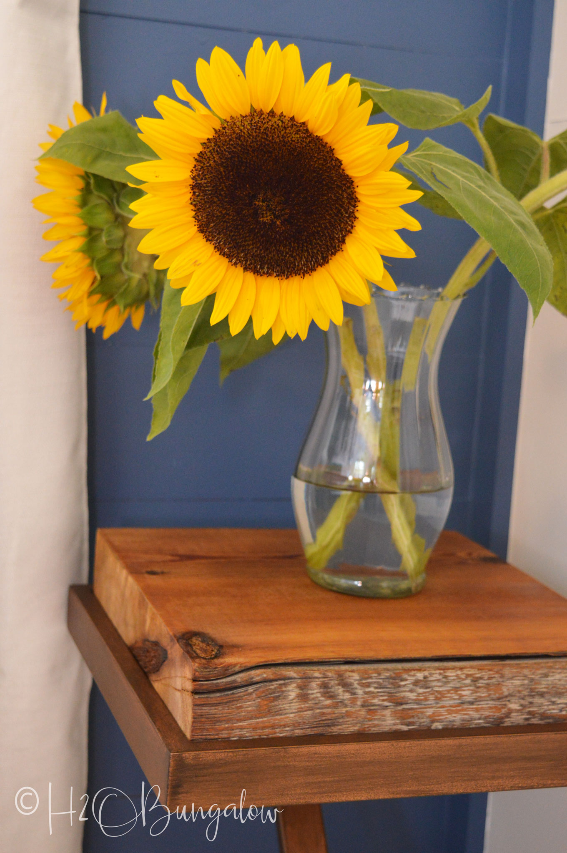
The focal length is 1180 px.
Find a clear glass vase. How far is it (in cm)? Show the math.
Position in the image: (379, 448)
Edge pixels: (358, 594), (399, 289)
Span in pixels = √((399 - 358)² + (594 - 289)²) = 308 px
Real span ≈ 21.4 cm
Depth = focal length × real span / span in pixels = 1180 × 21.4 / 308 = 82.0 cm
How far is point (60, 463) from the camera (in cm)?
93.6
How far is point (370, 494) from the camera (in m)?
0.815
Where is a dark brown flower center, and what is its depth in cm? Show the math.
Position in the image: (271, 196)
Edge pixels: (211, 137), (334, 254)
Span in pixels = √((334 - 211)² + (254 - 137)²) = 170 px
Real span ≈ 10.0 cm
Depth = focal length × real span / span in pixels = 1180 × 10.0 / 170 = 69.4 cm
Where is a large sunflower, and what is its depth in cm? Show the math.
Position in the image: (271, 192)
Edge pixels: (197, 61), (340, 323)
Span in pixels = √((340 - 197)² + (323 - 61)²) = 298 px
Real span ≈ 17.5 cm
Depth = focal length × real span / span in pixels = 1180 × 17.5 / 298 = 69.3 cm
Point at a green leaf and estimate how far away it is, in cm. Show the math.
Position in the image: (487, 214)
Edge pixels: (423, 142), (551, 286)
Span in pixels = √((551 - 423)² + (286 - 142)²) = 193 px
Real span ≈ 10.7 cm
Depth = focal length × real span / span in pixels = 1180 × 10.7 / 193 = 65.4 cm
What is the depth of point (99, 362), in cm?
99.9
